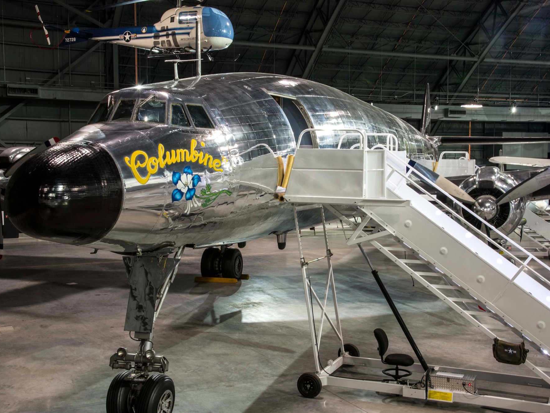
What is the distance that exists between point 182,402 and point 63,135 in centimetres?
2981

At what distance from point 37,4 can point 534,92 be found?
39.7 m

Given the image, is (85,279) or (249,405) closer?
(249,405)

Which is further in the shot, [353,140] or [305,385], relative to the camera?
[353,140]

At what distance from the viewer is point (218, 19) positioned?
15942 mm

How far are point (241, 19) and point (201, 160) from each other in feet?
95.3

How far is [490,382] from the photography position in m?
8.38

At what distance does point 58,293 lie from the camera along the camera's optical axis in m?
14.7

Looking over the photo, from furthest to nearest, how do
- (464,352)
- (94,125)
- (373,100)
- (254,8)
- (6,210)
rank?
(373,100)
(254,8)
(464,352)
(94,125)
(6,210)

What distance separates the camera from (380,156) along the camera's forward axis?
721cm

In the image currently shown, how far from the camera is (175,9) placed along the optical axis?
1954cm

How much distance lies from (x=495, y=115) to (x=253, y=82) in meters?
39.6

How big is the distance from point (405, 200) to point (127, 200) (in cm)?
353

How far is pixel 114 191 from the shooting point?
19.1ft

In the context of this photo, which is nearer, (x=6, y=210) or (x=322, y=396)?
(x=6, y=210)

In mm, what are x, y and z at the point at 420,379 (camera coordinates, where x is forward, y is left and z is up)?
(8038, -2254, -2670)

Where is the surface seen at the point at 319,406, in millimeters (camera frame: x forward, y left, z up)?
(7404, -629, -2833)

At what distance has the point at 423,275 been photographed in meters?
7.26

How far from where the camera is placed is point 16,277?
16842mm

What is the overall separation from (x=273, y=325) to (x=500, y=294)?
18.8 feet

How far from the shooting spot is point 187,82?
8.26 m

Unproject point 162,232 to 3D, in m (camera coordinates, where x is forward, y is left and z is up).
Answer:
(6.57, 1.42, -0.32)

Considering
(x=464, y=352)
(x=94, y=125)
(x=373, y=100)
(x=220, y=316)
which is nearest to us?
(x=94, y=125)
